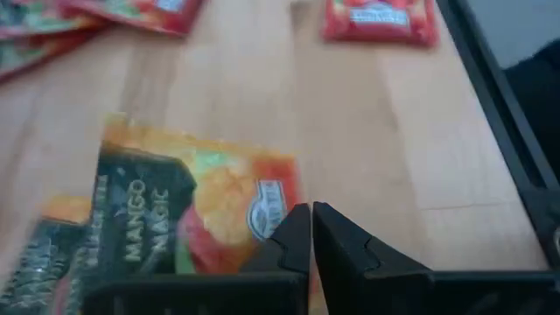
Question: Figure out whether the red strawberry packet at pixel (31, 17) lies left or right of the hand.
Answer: Left

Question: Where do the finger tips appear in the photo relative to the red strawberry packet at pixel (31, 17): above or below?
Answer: Below

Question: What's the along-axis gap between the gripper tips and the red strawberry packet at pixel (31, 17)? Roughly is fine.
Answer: 0.09 m

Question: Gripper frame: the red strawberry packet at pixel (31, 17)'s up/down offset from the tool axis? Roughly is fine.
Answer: Up by 0.08 m

